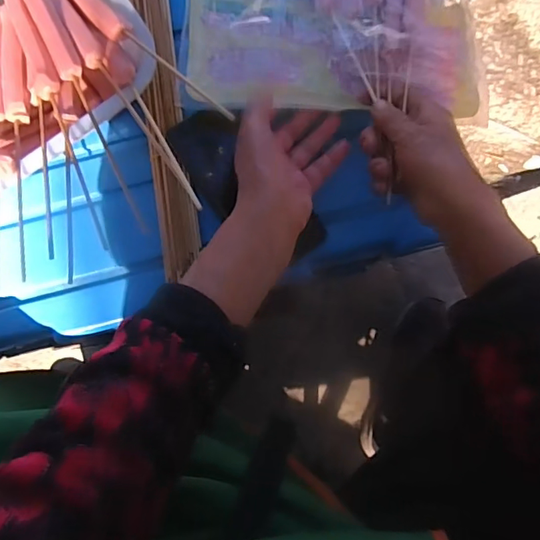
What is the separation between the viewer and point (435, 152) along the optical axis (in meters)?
0.365

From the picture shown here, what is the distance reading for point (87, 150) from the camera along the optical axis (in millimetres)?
455

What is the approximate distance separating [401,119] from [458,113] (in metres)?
0.101

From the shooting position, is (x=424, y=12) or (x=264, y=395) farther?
(x=264, y=395)

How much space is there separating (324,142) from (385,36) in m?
0.102

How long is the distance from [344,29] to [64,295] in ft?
1.146

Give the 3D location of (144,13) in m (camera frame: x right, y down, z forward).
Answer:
(-0.117, -0.237, 0.461)

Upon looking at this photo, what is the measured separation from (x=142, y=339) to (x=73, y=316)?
199mm

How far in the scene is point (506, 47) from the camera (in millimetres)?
1042

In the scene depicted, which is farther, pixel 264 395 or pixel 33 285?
pixel 264 395

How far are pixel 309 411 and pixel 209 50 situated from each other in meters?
0.604

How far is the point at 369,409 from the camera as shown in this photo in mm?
824

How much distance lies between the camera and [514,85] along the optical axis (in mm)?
1032

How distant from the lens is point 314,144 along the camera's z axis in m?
0.446

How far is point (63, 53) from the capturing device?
394 mm

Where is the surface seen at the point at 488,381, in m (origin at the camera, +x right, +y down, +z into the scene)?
(0.147, 0.075, 0.349)

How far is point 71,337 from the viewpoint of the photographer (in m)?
0.468

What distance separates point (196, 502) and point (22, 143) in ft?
1.063

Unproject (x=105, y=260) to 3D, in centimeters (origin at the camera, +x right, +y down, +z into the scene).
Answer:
(-15.6, -0.9, 46.8)

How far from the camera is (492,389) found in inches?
13.64
